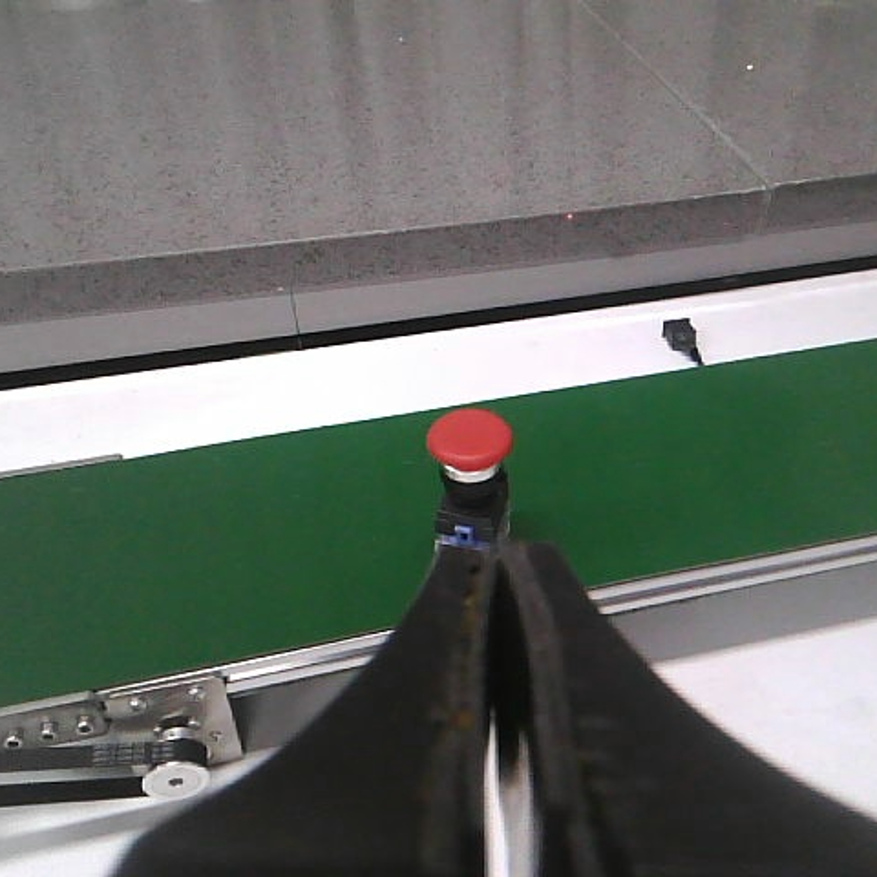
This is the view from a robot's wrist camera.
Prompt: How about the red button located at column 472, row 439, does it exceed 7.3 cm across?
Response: no

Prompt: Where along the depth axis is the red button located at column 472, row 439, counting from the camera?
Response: about 40.1 cm

